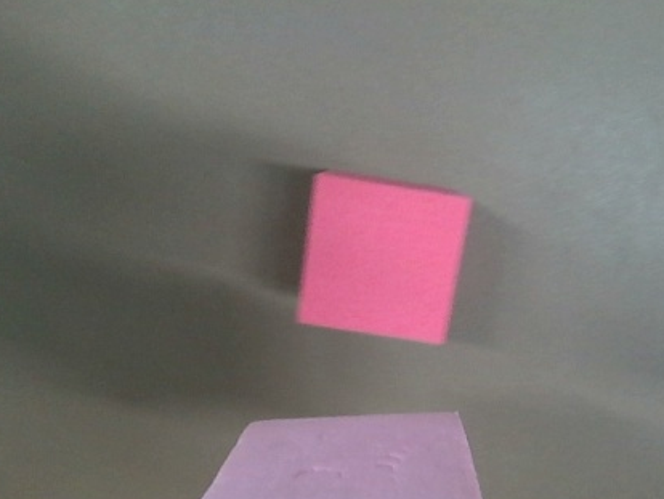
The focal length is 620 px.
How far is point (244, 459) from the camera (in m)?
0.147
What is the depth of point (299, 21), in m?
0.271
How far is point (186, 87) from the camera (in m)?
0.279
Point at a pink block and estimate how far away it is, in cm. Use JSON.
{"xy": [384, 249], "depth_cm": 23.9}
